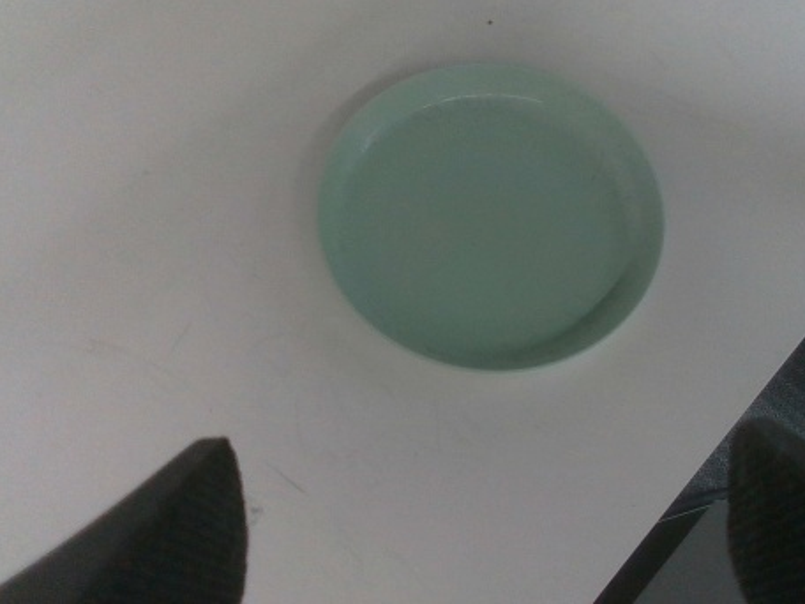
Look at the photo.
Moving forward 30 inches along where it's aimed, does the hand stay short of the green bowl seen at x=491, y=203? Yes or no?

no

